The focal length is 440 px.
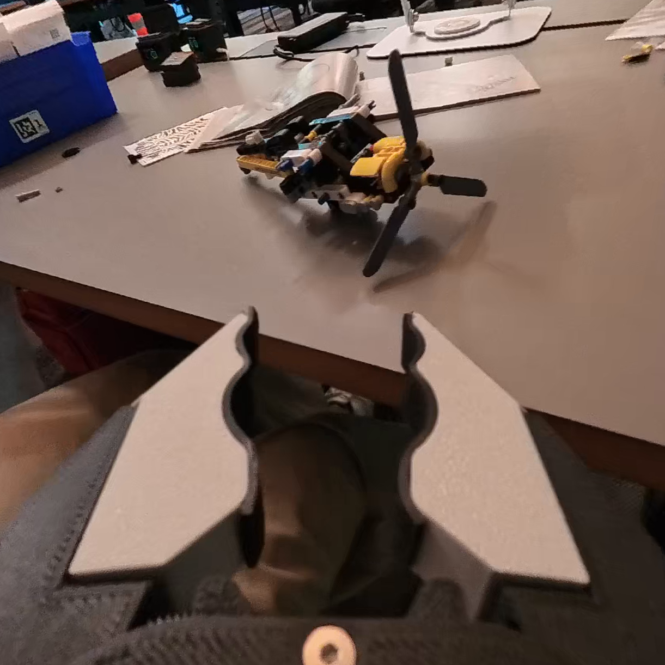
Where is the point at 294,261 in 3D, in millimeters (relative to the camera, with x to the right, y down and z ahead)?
(-27, -48, 304)

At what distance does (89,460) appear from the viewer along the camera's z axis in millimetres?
79

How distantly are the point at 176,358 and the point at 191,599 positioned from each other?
394 millimetres

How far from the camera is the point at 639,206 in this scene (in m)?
0.274

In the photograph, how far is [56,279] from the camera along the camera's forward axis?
35.6cm

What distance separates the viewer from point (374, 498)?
29.2cm

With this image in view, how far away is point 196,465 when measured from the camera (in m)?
0.077

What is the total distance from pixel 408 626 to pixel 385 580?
0.236 m

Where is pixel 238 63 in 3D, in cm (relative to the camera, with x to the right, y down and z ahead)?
(-16.6, -46.6, 79.0)

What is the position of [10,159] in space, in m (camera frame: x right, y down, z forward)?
(-0.447, -0.236, 0.617)

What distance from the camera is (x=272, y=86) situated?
2.108ft

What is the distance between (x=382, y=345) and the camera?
23.0cm

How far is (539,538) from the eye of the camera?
0.065 meters

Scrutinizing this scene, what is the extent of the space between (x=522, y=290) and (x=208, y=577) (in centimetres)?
22.2

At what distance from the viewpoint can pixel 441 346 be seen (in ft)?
0.374
